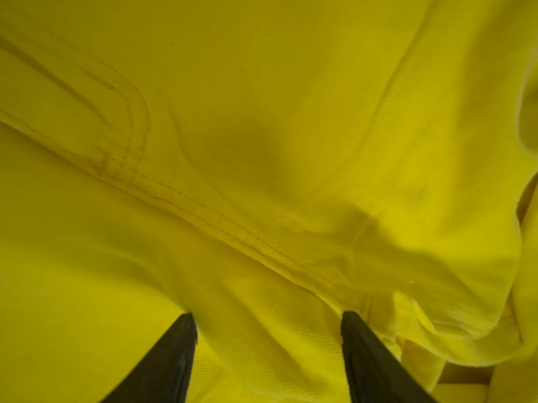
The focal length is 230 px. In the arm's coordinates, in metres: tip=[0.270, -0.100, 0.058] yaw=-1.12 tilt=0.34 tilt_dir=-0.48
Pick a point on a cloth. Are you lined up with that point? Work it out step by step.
Cloth: at (265, 167)
Going straight down, the gripper lands at: (246, 283)
Offset right in the image ≈ 0.013 m
Offset up in the image ≈ 0.058 m
Image right, in the arm's axes = (cos(yaw), sin(yaw)) = (cos(-1.12), sin(-1.12)) = (0.436, -0.900)
Image up, in the arm's axes = (-sin(yaw), cos(yaw)) = (0.900, 0.436)
Move = offset right × image right + offset up × image up = 0.013 × (0.436, -0.900) + 0.058 × (0.900, 0.436) = (0.058, 0.014) m
Goal = tip + move = (0.270, -0.100) + (0.058, 0.014) = (0.328, -0.086) m
Distance to move = √(0.058² + 0.014²) = 0.060 m
Lined up (within 0.02 m)? 0.060 ≥ 0.02, so no
